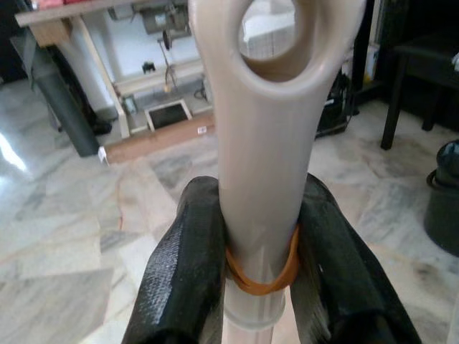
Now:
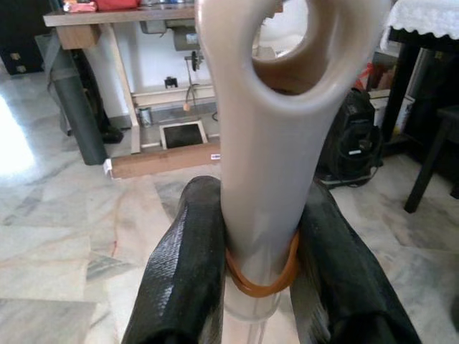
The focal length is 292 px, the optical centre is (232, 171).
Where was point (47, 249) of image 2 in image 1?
[60, 233]
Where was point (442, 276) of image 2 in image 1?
[417, 197]
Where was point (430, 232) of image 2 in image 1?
[405, 163]
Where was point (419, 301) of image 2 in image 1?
[397, 220]
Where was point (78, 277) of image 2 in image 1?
[93, 251]
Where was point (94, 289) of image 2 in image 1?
[109, 258]
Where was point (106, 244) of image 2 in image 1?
[113, 220]
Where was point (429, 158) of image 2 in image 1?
[394, 97]
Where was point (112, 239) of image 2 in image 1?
[118, 216]
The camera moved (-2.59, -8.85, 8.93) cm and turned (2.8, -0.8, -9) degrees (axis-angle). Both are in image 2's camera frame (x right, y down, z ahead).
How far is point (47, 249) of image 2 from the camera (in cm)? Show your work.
In image 1: (60, 233)
Lens distortion: small
Corrected for the turn = (60, 233) rotated by (-2.8, 0.8, 9) degrees = (55, 220)
Shift in y = 220 - 249 = -29 px
Pixels from centre = 220 - 171 = 49 px
Depth = (focal length × move down - pixels from centre × move ahead) / shift = (292 × (-8.85) - 49 × 8.93) / (-29) = (-2584.2 - 437.57) / (-29) = -3021.77 / (-29) = 104.2 cm
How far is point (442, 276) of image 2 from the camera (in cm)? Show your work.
In image 1: (417, 197)
Lens distortion: small
Corrected for the turn = (417, 197) rotated by (-2.8, 0.8, 9) degrees = (417, 241)
Shift in y = 241 - 276 = -35 px
Pixels from centre = 241 - 171 = 70 px
Depth = (focal length × move down - pixels from centre × move ahead) / shift = (292 × (-8.85) - 70 × 8.93) / (-35) = (-2584.2 - 625.1) / (-35) = -3209.3 / (-35) = 91.7 cm
